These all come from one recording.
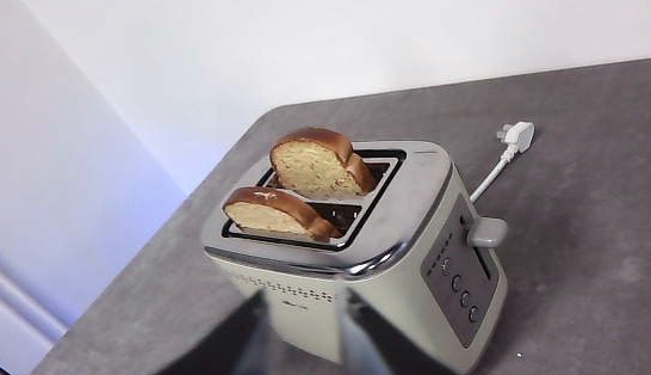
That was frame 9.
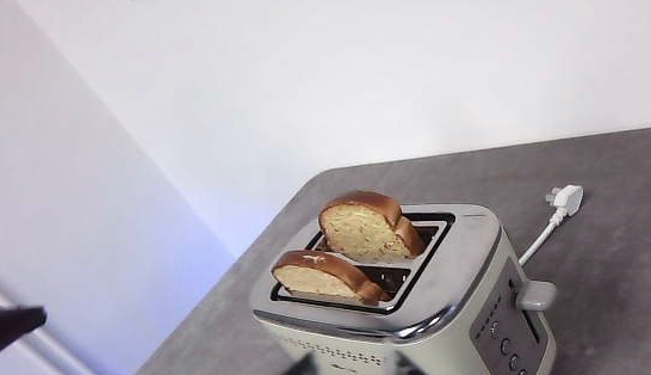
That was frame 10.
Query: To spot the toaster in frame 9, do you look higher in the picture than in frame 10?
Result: yes
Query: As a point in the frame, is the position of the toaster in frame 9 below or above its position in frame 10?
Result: above
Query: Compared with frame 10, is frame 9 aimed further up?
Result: no
